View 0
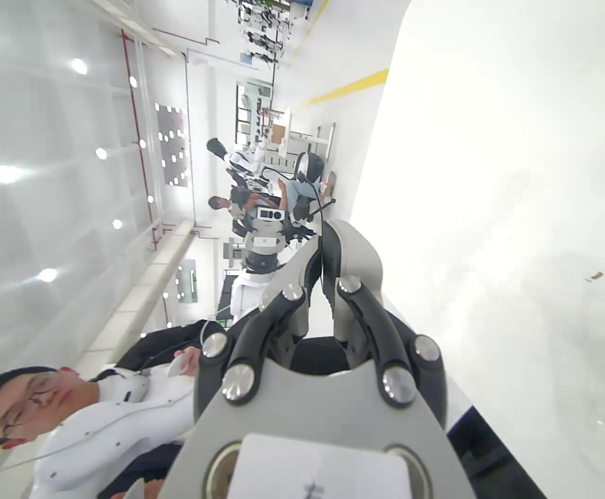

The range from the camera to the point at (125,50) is 480 cm.
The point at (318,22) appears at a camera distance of 351 cm.
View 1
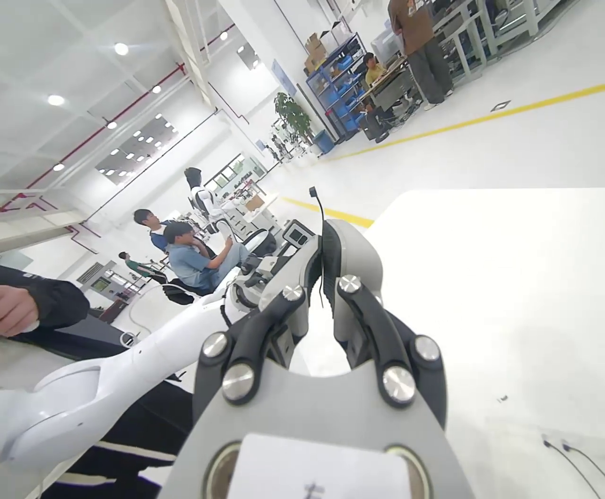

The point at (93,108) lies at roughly 449 cm from the camera.
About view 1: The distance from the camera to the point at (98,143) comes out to 498 cm.
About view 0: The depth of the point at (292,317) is 8 cm.
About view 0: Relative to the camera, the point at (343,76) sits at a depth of 249 cm.
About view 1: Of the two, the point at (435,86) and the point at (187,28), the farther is the point at (187,28).
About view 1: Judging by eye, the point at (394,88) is 352 cm from the camera.
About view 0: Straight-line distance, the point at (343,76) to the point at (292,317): 308 cm.
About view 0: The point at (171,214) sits 630 cm from the camera.
